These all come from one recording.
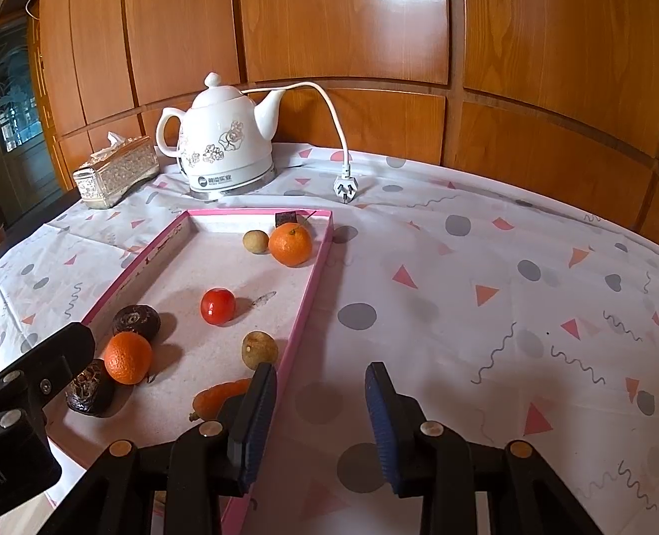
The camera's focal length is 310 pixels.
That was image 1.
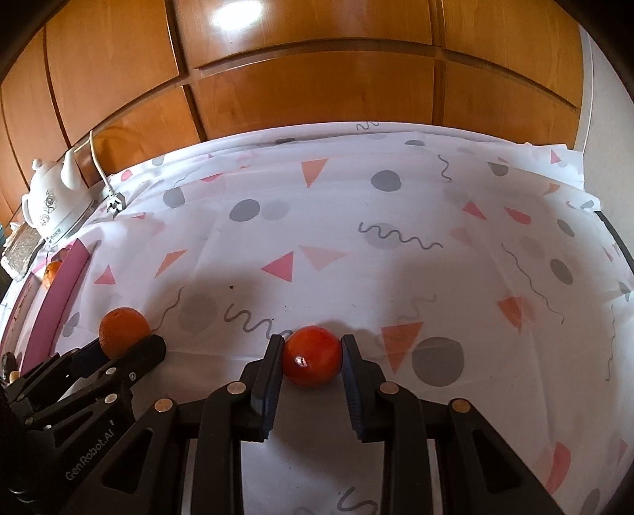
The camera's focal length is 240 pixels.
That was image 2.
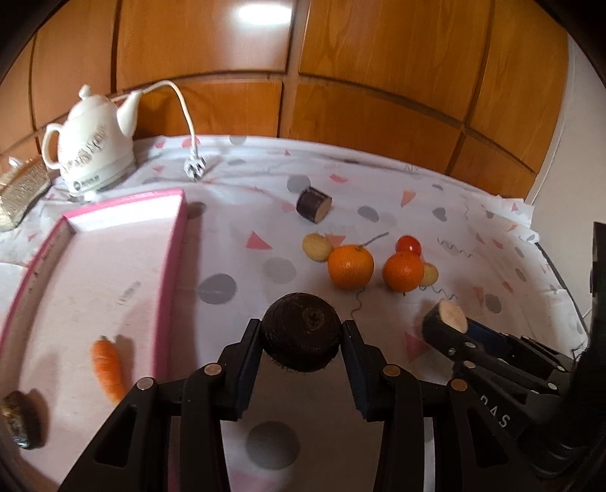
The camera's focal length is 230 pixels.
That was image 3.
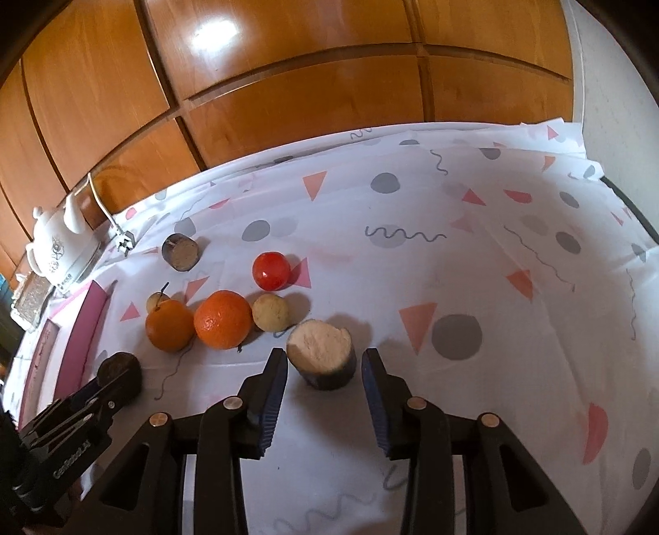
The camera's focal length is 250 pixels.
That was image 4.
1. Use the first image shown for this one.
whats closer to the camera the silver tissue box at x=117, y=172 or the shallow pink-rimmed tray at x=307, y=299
shallow pink-rimmed tray
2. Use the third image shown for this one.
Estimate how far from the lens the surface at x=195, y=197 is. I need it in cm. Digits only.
24.8
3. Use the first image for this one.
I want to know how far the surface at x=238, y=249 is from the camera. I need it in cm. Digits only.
31.8
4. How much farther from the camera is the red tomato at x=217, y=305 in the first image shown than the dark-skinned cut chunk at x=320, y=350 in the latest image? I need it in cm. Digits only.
11.5
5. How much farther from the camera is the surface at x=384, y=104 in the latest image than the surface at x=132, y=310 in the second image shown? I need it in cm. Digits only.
17.1
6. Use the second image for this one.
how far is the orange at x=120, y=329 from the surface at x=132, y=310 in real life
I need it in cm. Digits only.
1.7
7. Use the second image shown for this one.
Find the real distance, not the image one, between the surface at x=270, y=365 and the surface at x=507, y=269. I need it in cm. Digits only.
17.7
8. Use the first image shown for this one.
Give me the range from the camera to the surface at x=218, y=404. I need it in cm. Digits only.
16.0
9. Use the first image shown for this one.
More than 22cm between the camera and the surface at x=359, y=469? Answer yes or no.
No
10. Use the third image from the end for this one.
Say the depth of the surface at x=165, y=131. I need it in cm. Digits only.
31.6
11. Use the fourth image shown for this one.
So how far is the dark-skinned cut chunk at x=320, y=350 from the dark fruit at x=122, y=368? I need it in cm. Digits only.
15.1
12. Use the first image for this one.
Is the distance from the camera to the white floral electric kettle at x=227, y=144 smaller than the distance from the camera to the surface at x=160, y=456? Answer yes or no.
No
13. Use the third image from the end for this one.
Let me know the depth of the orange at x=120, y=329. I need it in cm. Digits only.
11.5
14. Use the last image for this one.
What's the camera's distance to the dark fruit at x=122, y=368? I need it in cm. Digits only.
13.5
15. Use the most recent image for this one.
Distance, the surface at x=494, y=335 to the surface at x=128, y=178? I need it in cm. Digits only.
57.9
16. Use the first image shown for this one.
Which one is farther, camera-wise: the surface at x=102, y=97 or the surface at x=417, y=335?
surface at x=102, y=97
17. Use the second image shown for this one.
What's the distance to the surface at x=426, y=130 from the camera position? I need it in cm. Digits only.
28.7
